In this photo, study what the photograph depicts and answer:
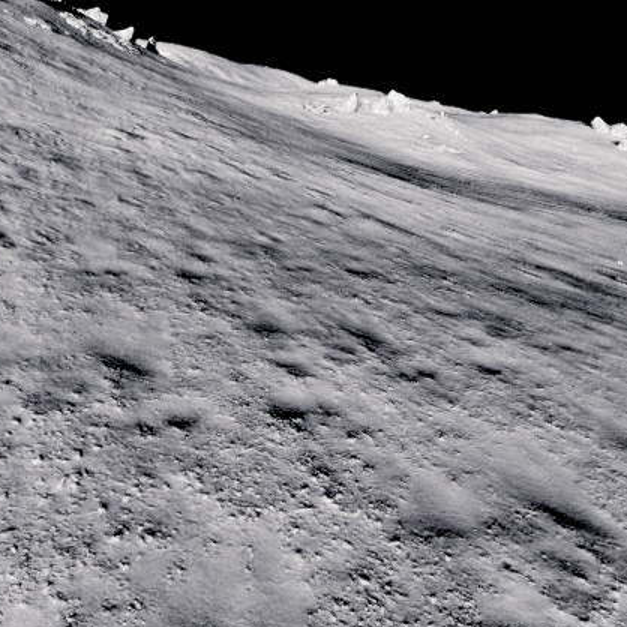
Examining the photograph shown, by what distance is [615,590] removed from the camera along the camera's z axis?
5.13 meters

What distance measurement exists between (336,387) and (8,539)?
4.20 metres

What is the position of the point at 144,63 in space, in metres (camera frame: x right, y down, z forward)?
(-17.34, -25.80, 46.78)

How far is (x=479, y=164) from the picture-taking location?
5085 cm

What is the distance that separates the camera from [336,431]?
6.32m

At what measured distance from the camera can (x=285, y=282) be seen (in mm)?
10127

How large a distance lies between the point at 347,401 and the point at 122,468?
307cm

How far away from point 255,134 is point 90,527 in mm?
27389

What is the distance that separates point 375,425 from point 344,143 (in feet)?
135

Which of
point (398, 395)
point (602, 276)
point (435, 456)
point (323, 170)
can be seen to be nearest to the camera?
point (435, 456)

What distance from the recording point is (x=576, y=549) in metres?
5.49

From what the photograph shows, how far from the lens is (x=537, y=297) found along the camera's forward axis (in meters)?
13.0

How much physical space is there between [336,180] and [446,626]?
64.2 ft

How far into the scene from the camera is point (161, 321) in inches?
304

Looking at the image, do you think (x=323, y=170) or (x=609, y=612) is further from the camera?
(x=323, y=170)

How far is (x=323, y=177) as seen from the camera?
21.6 meters

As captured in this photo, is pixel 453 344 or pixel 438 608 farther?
pixel 453 344

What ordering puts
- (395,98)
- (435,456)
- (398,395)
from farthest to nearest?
1. (395,98)
2. (398,395)
3. (435,456)

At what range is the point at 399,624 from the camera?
434cm

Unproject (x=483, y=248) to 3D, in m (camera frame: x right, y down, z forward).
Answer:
(5.99, -2.37, 16.69)

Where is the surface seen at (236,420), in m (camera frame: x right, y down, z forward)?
(-0.95, 1.28, 6.08)

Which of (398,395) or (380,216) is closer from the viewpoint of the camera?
(398,395)

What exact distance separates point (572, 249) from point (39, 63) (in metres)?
30.9
